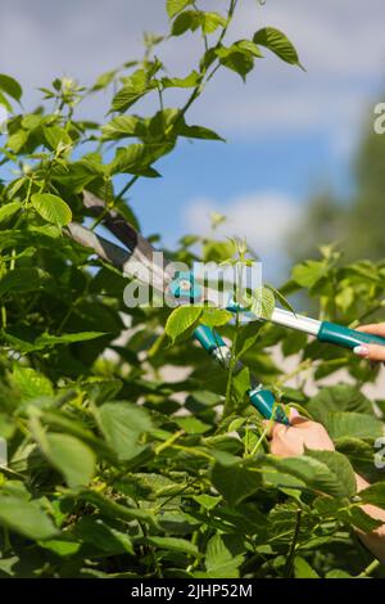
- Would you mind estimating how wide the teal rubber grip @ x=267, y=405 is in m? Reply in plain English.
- I'd put it at 0.03 m.
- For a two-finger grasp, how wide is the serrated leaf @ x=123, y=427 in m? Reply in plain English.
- My estimate is 0.06 m.
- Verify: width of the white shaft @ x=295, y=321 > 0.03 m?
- nope
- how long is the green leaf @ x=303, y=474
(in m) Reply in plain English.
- Estimated 0.09 m.
